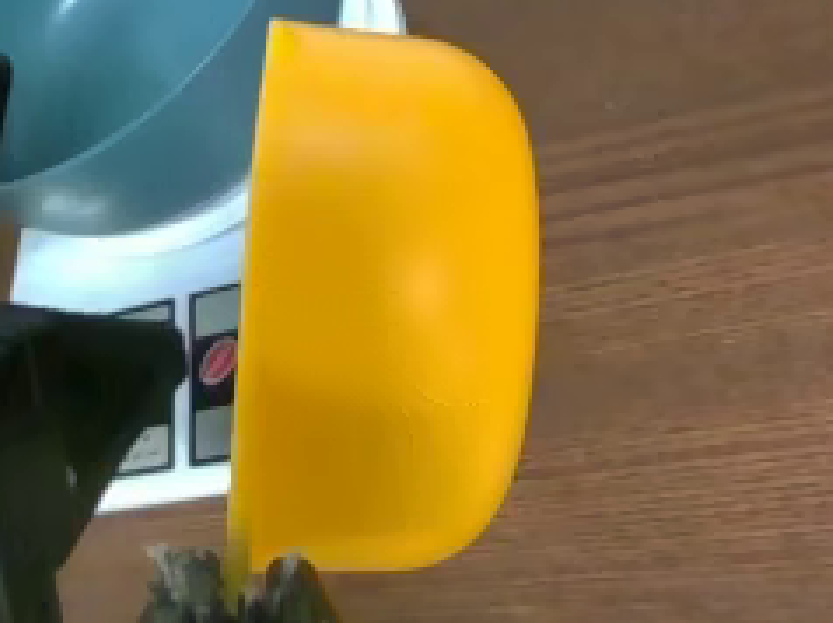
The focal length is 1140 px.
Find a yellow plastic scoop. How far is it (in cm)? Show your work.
Location: (393, 176)
Edges: (371, 568), (409, 40)
Apparent size = √((409 − 371)² + (568 − 40)²) = 529 px
True size ≈ 5.1 cm
Distance from the camera = focal length × true size ÷ apparent size = 1140 × 5.1 ÷ 529 = 11.0 cm
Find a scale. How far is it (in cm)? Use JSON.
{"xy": [162, 271], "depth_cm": 37.7}
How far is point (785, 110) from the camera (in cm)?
31.9
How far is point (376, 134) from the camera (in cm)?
10.6
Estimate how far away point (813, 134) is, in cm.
31.1
